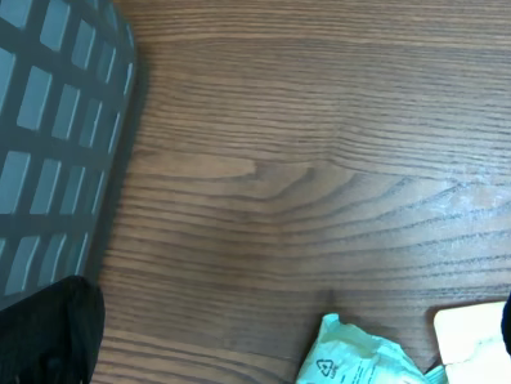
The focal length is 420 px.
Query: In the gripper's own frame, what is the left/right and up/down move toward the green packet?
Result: Right 0.031 metres; down 0.133 metres.
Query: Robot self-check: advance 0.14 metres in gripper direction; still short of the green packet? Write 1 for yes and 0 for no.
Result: 0
